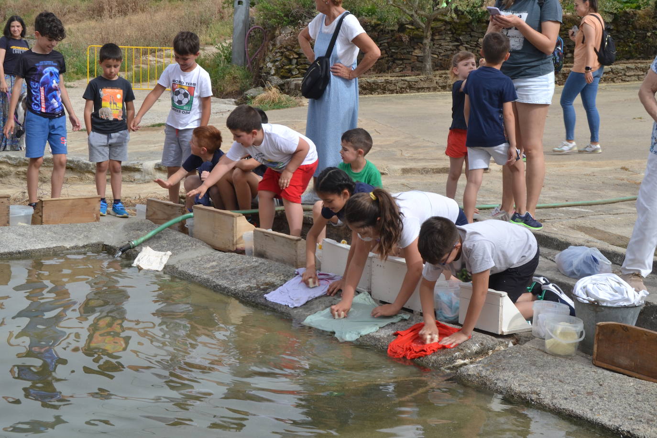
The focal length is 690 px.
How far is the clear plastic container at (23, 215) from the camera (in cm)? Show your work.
Edge pixels: (9, 212), (33, 212)
True size ≈ 21.9 cm
Apparent size = 33 − 9 = 24 px
Distance = focal length × true size ÷ apparent size = 690 × 21.9 ÷ 24 = 629.6 cm
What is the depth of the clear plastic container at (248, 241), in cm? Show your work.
Edge pixels: (247, 231), (248, 255)
True size ≈ 19.4 cm
Apparent size = √((248 − 247)² + (255 − 231)²) = 24 px
Distance = focal length × true size ÷ apparent size = 690 × 19.4 ÷ 24 = 557.7 cm
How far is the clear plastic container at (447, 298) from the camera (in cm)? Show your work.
Edge pixels: (449, 279), (446, 322)
True size ≈ 25.5 cm
Apparent size = √((449 − 446)² + (322 − 279)²) = 43 px
Distance = focal length × true size ÷ apparent size = 690 × 25.5 ÷ 43 = 409.2 cm
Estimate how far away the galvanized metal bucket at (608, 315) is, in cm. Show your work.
Edge pixels: (575, 305), (643, 305)
True size ≈ 35.6 cm
Apparent size = 643 − 575 = 68 px
Distance = focal length × true size ÷ apparent size = 690 × 35.6 ÷ 68 = 361.2 cm
